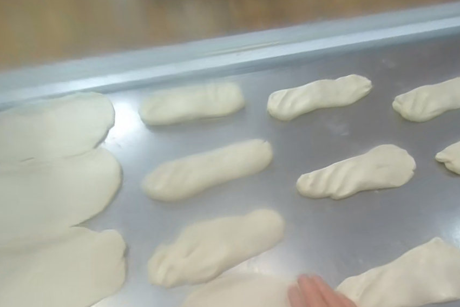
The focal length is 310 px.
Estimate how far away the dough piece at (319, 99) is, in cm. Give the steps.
Endpoints: (267, 109), (371, 82)
Real size ≈ 17.7 cm
Size in the image = sqrt((371 - 267)^2 + (109 - 82)^2) = 107 px
Depth = focal length * real size / size in the image = 310 * 17.7 / 107 = 51.3 cm
